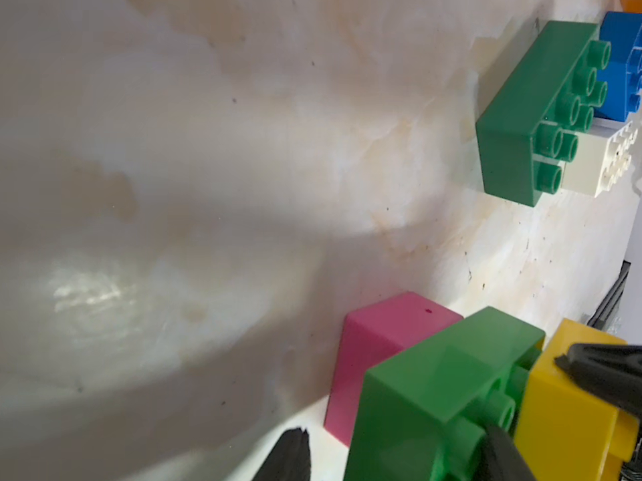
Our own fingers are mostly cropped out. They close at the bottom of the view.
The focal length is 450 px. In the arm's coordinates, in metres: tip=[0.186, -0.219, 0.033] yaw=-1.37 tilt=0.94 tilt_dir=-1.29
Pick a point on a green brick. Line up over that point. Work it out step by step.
Green brick: pixel (405, 441)
Spot straight below the gripper: (386, 456)
Error right in the image ≈ -0.004 m
Error up in the image ≈ 0.013 m
Image right, in the arm's axes = (cos(yaw), sin(yaw)) = (cos(-1.37), sin(-1.37)) = (0.199, -0.980)
Image up, in the arm's axes = (-sin(yaw), cos(yaw)) = (0.980, 0.199)
Move = error right · image right + error up · image up = -0.004 · (0.199, -0.980) + 0.013 · (0.980, 0.199) = (0.012, 0.007) m
New position = tip + move = (0.186, -0.219) + (0.012, 0.007) = (0.198, -0.212) m
Distance to move = √(0.012² + 0.007²) = 0.014 m
Lined up before the move (within 0.02 m)? 0.014 < 0.02, so yes
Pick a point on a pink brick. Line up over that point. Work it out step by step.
Pink brick: pixel (380, 346)
Spot straight below the gripper: (386, 456)
Error right in the image ≈ 0.012 m
Error up in the image ≈ 0.014 m
Image right, in the arm's axes = (cos(yaw), sin(yaw)) = (cos(-1.37), sin(-1.37)) = (0.199, -0.980)
Image up, in the arm's axes = (-sin(yaw), cos(yaw)) = (0.980, 0.199)
Move = error right · image right + error up · image up = 0.012 · (0.199, -0.980) + 0.014 · (0.980, 0.199) = (0.016, -0.009) m
New position = tip + move = (0.186, -0.219) + (0.016, -0.009) = (0.202, -0.228) m
Distance to move = √(0.016² + (-0.009)²) = 0.018 m
Lined up before the move (within 0.02 m)? 0.018 < 0.02, so yes
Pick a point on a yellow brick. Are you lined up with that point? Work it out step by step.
Yellow brick: pixel (565, 441)
Spot straight below the gripper: (386, 456)
Error right in the image ≈ 0.025 m
Error up in the image ≈ 0.001 m
Image right, in the arm's axes = (cos(yaw), sin(yaw)) = (cos(-1.37), sin(-1.37)) = (0.199, -0.980)
Image up, in the arm's axes = (-sin(yaw), cos(yaw)) = (0.980, 0.199)
Move = error right · image right + error up · image up = 0.025 · (0.199, -0.980) + 0.001 · (0.980, 0.199) = (0.006, -0.024) m
New position = tip + move = (0.186, -0.219) + (0.006, -0.024) = (0.192, -0.243) m
Distance to move = √(0.006² + (-0.024)²) = 0.025 m
Lined up (within 0.02 m)? 0.025 ≥ 0.02, so no
